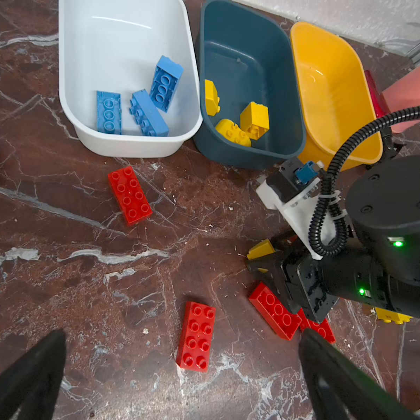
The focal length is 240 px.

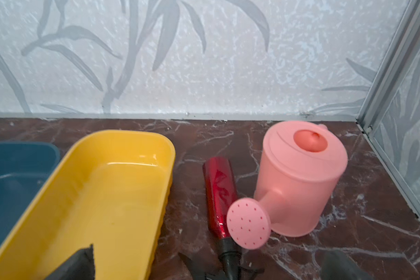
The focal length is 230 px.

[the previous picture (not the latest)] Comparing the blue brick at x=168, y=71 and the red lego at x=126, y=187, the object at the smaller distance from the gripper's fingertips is the red lego.
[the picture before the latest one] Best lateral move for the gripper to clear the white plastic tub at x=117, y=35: right.
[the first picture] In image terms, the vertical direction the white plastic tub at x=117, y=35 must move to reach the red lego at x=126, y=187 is down.
